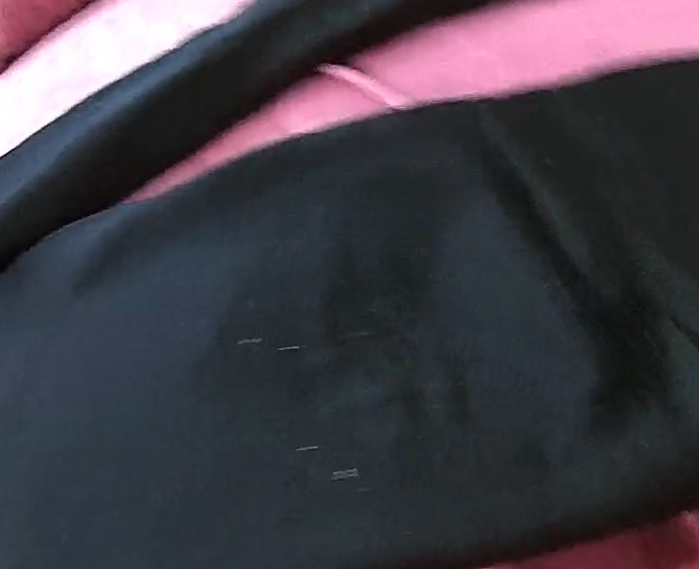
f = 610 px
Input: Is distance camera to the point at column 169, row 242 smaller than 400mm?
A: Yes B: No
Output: A: Yes
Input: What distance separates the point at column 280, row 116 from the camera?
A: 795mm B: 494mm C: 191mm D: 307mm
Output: D: 307mm
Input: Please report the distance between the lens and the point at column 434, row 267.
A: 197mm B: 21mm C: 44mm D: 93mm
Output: A: 197mm
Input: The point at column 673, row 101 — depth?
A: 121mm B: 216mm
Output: B: 216mm
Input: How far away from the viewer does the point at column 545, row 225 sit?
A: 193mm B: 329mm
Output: A: 193mm
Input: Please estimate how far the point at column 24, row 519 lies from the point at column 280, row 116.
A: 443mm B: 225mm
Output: B: 225mm
